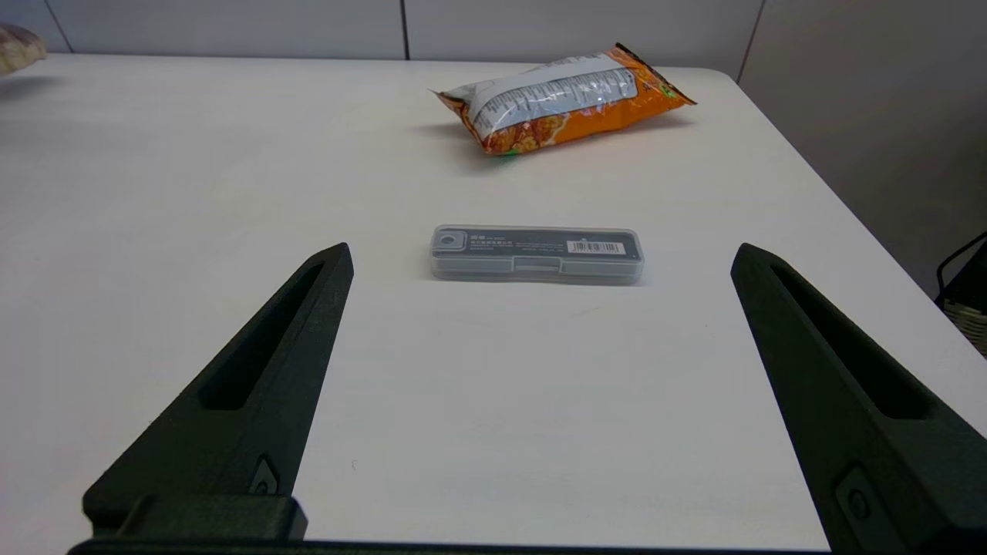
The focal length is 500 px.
What's the minimum gripper opening that fits around the orange snack bag at (564,95), in cm? Answer: ~7.7 cm.
